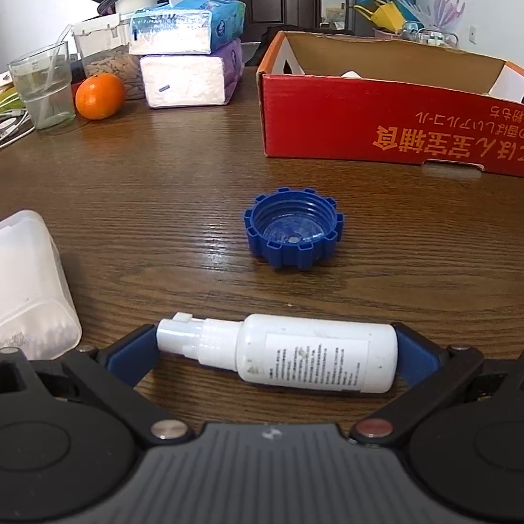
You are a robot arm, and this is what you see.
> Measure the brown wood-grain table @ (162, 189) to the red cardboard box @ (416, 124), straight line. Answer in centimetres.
20.1 centimetres.
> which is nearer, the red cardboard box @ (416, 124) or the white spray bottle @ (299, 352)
The white spray bottle.
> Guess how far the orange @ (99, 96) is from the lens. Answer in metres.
0.353 metres.
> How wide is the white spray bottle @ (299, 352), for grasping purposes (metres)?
0.027 metres.
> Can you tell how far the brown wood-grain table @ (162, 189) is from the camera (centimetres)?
25.6 centimetres.
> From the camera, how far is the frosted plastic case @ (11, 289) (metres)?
0.135 metres.
